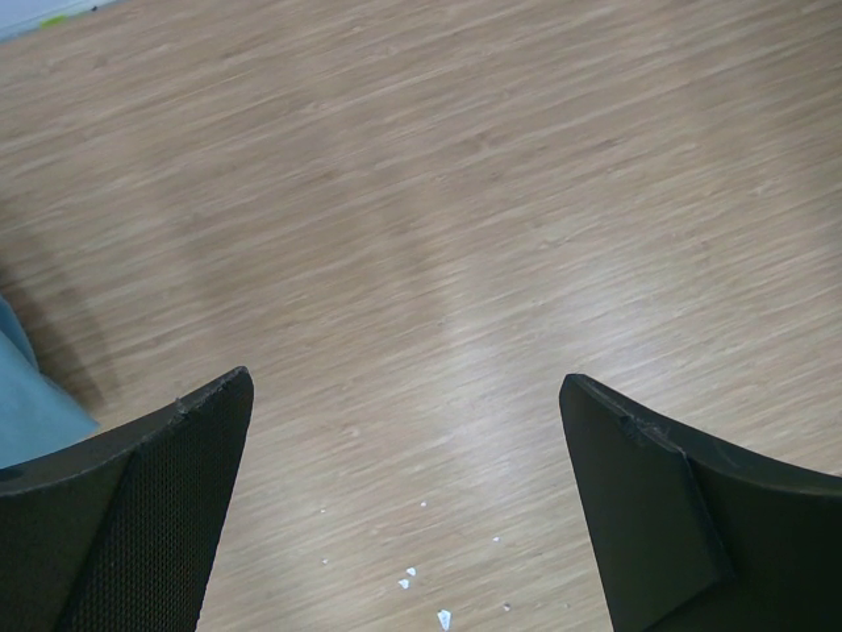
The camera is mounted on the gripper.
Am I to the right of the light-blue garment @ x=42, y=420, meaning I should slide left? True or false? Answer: true
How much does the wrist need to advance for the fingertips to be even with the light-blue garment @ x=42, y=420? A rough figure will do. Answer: Measured along the approach axis, the fingertips are short of the light-blue garment @ x=42, y=420 by 6 centimetres.
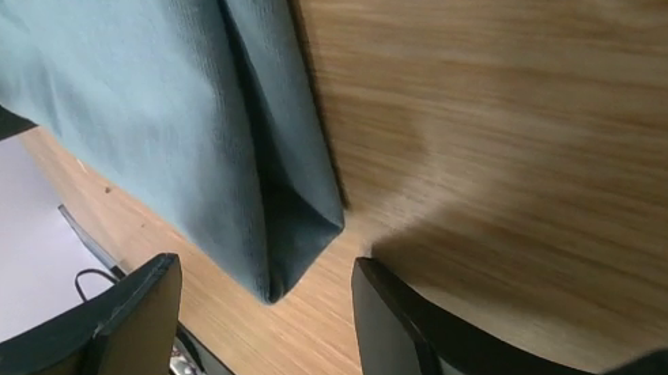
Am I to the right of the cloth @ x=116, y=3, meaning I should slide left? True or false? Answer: true
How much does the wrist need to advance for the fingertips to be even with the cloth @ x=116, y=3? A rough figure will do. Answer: Measured along the approach axis, the fingertips are short of the cloth @ x=116, y=3 by 4 centimetres.
